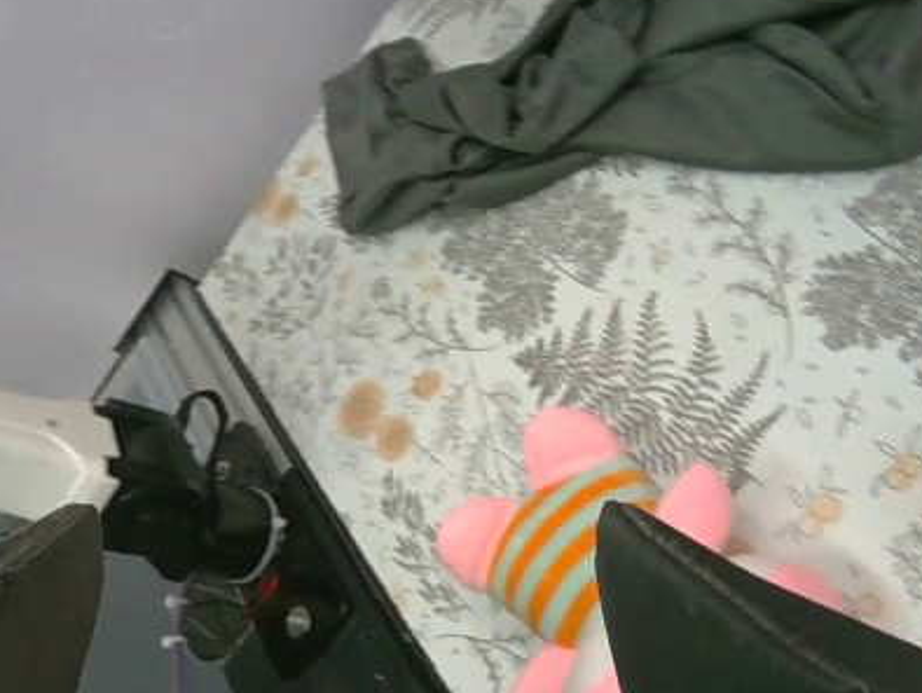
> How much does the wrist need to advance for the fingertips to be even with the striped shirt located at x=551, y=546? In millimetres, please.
about 125 millimetres
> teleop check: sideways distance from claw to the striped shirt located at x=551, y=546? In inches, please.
right by 3.3 inches
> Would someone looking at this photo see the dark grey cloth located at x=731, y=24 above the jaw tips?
yes
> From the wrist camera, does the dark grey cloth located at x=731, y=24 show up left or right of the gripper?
right
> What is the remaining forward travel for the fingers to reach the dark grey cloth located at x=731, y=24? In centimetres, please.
about 36.0 centimetres
